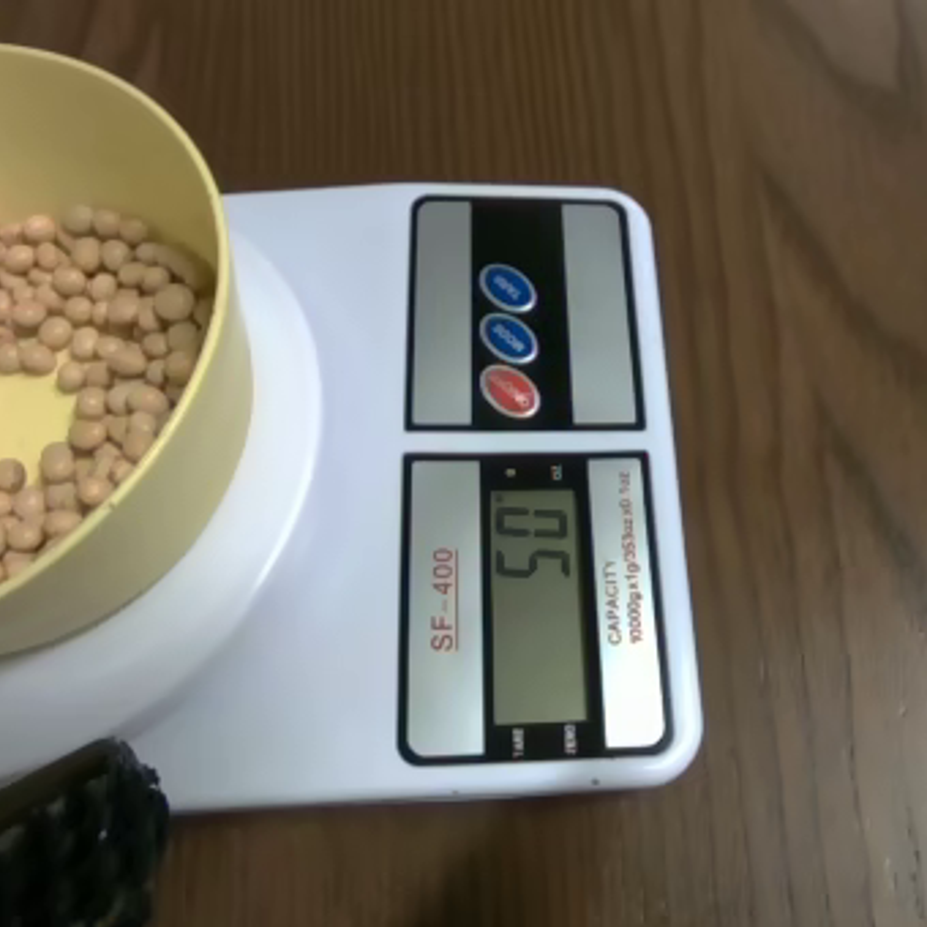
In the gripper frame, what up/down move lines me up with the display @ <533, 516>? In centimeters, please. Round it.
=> down 2
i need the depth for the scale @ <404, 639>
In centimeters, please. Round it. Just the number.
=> 19
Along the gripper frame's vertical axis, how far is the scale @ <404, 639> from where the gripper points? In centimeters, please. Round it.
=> down 4
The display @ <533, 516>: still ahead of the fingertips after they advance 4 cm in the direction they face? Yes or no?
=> Yes.
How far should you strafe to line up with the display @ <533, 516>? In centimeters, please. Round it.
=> left 1
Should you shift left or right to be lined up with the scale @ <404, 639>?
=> left
